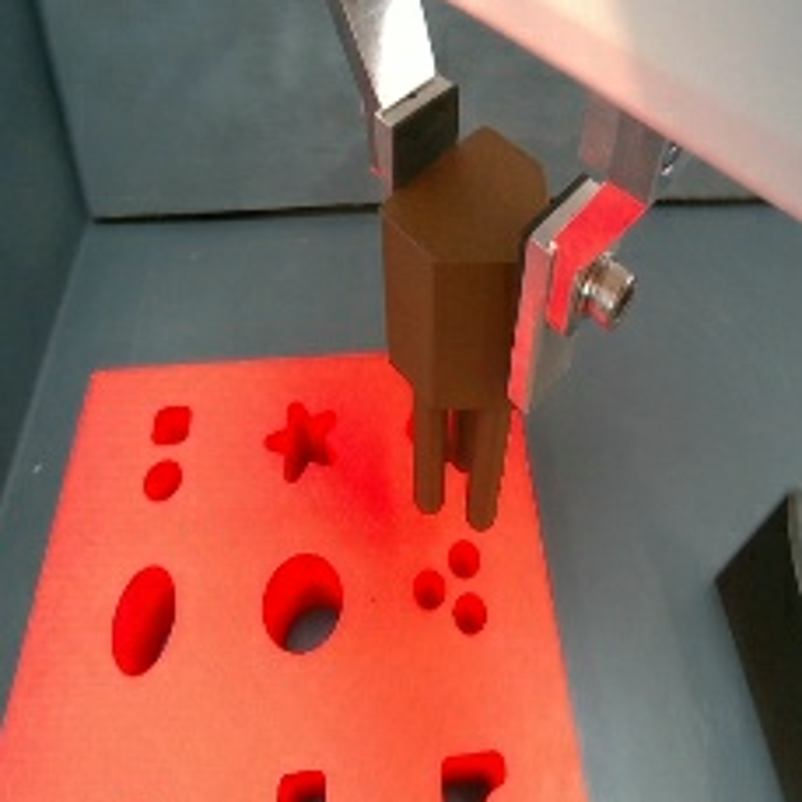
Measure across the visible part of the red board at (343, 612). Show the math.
Real size: about 22.8 cm
Edges: (33, 612), (551, 612)
Apparent size = 551 - 33 = 518 px
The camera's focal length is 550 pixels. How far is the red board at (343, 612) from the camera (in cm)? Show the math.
Distance from the camera = focal length * real size / apparent size = 550 * 22.8 / 518 = 24.2 cm
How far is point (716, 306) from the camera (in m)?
0.409
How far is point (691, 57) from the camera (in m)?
0.064
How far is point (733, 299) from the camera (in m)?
0.414
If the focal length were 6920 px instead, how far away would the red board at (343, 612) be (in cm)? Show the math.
Distance from the camera = focal length * real size / apparent size = 6920 * 22.8 / 518 = 304.6 cm
